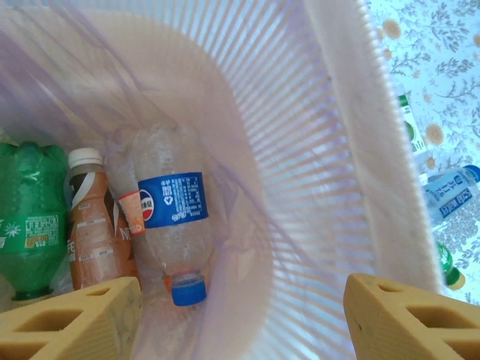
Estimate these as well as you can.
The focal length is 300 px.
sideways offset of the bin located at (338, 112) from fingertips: 3.6 centimeters right
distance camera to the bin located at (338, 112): 11.1 centimeters
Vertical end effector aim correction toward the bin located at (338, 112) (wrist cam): Up
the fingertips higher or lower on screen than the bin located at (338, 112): Lower
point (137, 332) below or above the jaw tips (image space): Below
